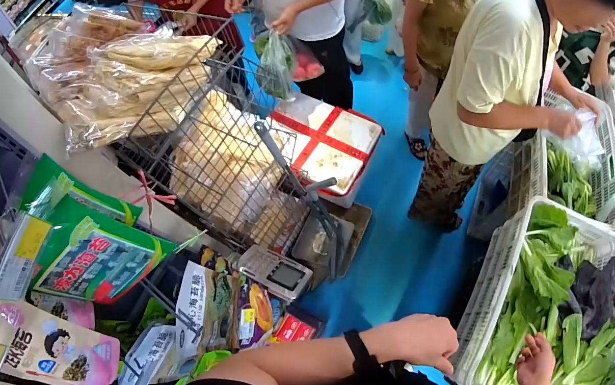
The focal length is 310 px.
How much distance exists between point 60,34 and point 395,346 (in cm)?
100.4

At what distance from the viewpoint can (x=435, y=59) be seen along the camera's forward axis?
3.729 feet

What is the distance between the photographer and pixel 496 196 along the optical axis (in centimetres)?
167.5

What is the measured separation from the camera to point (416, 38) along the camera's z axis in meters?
1.061

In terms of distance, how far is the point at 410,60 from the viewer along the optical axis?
1122 millimetres

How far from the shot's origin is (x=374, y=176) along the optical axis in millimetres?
1824

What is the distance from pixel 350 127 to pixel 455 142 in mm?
649

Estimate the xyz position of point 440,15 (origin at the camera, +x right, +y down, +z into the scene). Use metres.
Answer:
(0.499, -0.657, 0.958)

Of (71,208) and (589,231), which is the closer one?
(71,208)

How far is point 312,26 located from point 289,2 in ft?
0.480

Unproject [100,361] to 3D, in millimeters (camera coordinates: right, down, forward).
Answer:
(-262, 220, 289)

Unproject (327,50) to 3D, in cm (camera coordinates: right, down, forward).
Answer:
(8.7, -65.0, 132.9)

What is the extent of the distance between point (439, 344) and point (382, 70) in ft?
7.314

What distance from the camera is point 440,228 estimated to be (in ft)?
5.321

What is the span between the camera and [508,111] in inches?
26.53

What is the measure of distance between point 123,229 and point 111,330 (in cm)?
54.7

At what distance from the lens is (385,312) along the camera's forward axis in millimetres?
1588

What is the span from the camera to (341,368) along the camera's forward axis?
411mm

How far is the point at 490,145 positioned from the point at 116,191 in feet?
3.635
